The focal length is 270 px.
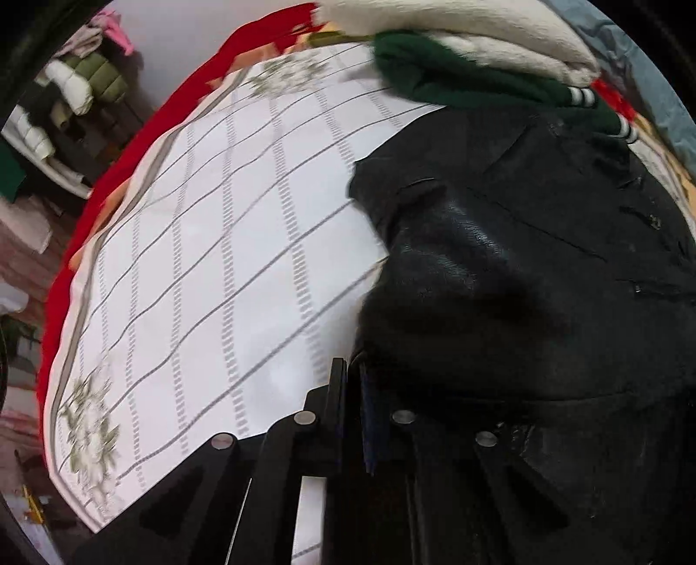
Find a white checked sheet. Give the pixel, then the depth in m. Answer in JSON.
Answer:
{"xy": [226, 244], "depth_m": 0.182}

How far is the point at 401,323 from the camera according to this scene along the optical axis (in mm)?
118

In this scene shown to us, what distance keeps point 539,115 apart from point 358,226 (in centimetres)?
23.2

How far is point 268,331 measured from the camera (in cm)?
15.3

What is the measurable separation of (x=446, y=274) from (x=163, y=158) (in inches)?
13.75

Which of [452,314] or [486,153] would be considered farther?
[486,153]

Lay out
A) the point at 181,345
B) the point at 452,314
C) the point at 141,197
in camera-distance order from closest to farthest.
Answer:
the point at 452,314 → the point at 181,345 → the point at 141,197

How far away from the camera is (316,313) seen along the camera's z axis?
152 mm

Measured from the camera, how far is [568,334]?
3.73 inches

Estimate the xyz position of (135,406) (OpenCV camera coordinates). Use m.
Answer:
(-0.173, 0.092, 0.146)

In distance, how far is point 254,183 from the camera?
0.200 m

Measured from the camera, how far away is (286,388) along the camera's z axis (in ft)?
0.459

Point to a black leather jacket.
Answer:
[522, 270]

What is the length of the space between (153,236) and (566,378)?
0.327m

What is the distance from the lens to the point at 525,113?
0.577 ft

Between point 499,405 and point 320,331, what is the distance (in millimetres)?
103

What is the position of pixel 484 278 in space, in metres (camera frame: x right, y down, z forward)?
(0.066, -0.007, 0.117)

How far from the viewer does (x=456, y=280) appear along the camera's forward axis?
122 mm

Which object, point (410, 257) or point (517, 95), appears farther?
point (517, 95)
